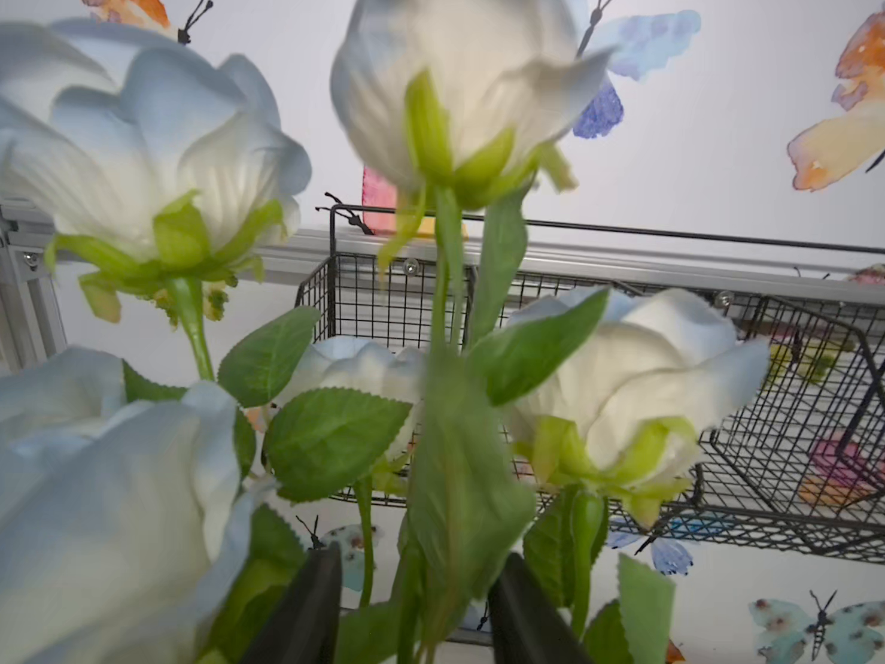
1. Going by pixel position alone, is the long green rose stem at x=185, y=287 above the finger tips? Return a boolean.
True
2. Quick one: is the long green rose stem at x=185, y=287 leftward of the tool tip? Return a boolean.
True
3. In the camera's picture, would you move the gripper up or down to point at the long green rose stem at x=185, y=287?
Up
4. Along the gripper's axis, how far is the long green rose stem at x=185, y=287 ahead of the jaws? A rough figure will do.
4cm
